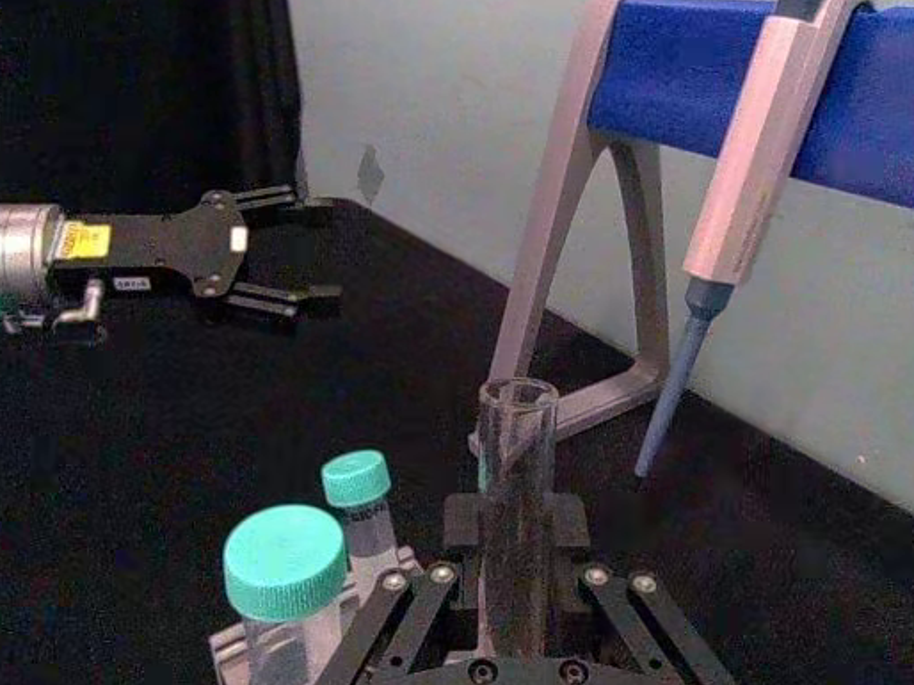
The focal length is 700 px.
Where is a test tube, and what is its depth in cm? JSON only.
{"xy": [511, 523], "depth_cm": 14.3}
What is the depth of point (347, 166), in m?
0.904
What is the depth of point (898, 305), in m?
0.382
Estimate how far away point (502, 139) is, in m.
0.633
